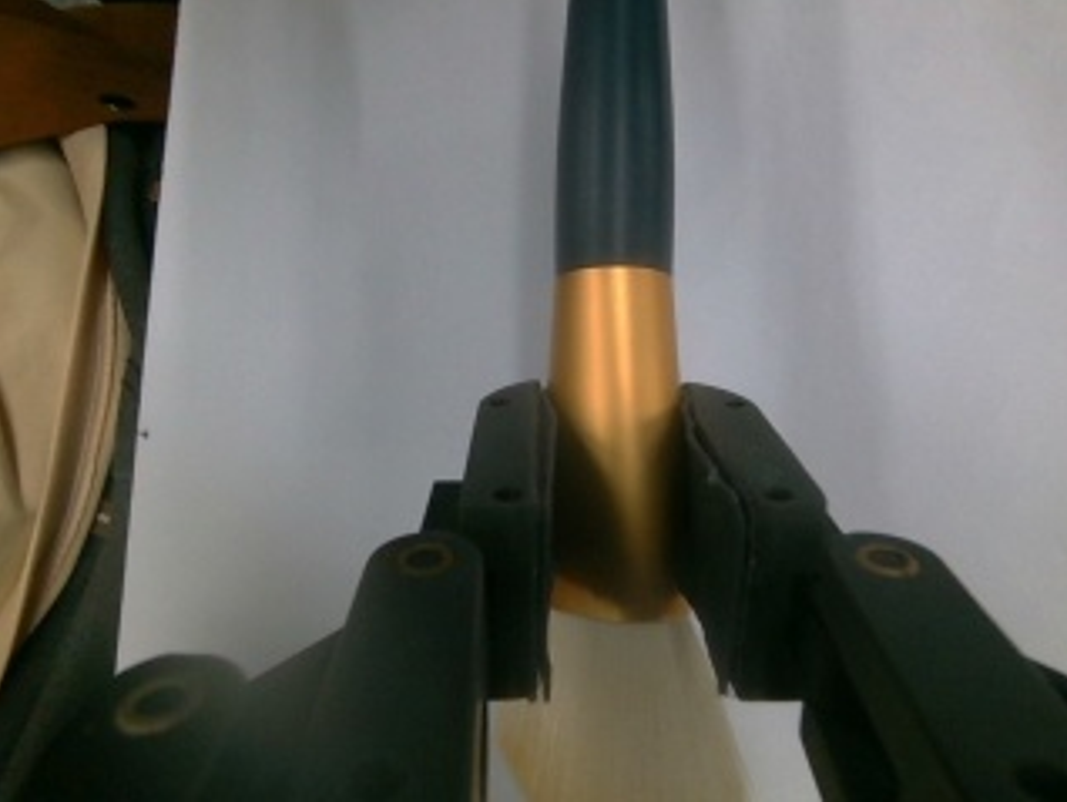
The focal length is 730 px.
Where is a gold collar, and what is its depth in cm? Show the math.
Location: (608, 441)
Edges: (612, 266), (617, 618)
Size in the image = √((617 − 612)² + (618 − 266)²) = 352 px
Actual size ≈ 4.1 cm
Distance from the camera = focal length × actual size ÷ size in the image = 730 × 4.1 ÷ 352 = 8.5 cm
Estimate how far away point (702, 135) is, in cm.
17.6
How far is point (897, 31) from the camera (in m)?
0.173
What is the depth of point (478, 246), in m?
0.179
